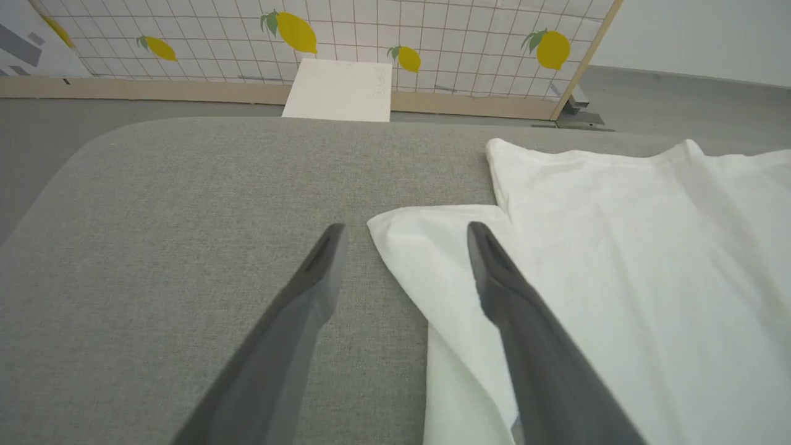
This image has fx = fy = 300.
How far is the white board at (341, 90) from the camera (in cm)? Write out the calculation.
Physical span ~ 21.9 cm
Endpoints: (291, 87), (389, 93)
Span in the image = sqrt((389 - 291)**2 + (93 - 87)**2) = 98 px
Depth = focal length * physical span / span in the image = 300 * 21.9 / 98 = 67.0 cm
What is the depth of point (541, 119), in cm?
86.1
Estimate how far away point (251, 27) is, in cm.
66.9
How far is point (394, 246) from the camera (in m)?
0.22
